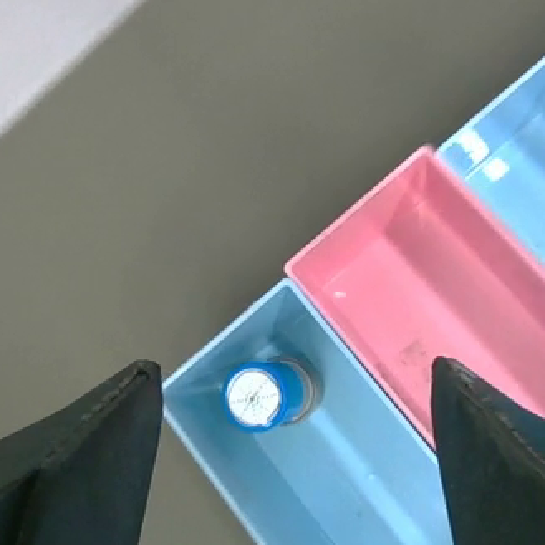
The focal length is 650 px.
Q1. Of the pink bin and the blue-capped bottle located at (270,395), which sits deeper in the scene?
A1. The pink bin

Q2. 4 cm: is the blue-capped bottle located at (270,395) wider than that? True or false?
A2. False

